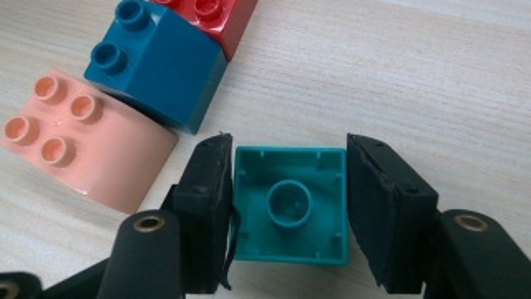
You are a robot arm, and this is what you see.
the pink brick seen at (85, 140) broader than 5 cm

no

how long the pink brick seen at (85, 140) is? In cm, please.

5.0 cm

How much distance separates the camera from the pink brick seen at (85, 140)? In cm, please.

11.7 cm

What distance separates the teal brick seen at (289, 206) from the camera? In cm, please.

9.5 cm

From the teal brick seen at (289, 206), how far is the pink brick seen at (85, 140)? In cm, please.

7.0 cm

